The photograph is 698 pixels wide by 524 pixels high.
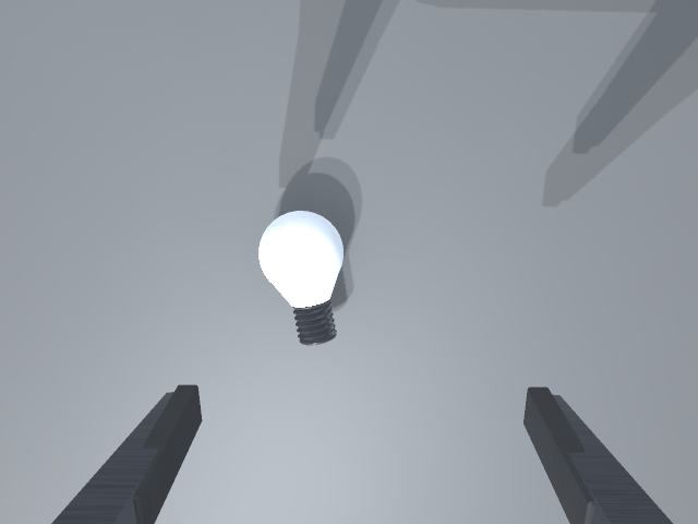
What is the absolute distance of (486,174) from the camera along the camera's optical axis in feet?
0.609

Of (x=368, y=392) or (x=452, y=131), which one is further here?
(x=368, y=392)

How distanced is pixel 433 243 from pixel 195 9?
0.116 m

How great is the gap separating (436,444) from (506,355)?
0.149ft

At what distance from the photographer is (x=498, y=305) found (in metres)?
0.195

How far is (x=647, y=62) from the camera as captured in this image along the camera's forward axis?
0.174 meters

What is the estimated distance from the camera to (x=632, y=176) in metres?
0.181

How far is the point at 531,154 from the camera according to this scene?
0.183 metres

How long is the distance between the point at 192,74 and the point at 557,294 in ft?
0.500

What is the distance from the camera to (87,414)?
21.9 centimetres

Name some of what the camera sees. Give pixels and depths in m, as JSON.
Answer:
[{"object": "bulb", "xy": [304, 270], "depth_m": 0.169}]

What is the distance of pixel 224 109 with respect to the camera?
0.620 ft

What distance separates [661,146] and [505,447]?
0.122 meters

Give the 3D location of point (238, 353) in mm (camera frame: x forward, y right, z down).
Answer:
(208, -43, 36)

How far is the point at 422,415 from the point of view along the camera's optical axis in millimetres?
206

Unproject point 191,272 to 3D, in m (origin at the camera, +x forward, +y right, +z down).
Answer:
(0.203, -0.060, 0.004)

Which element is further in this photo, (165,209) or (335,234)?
(165,209)

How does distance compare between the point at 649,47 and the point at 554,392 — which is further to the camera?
the point at 554,392
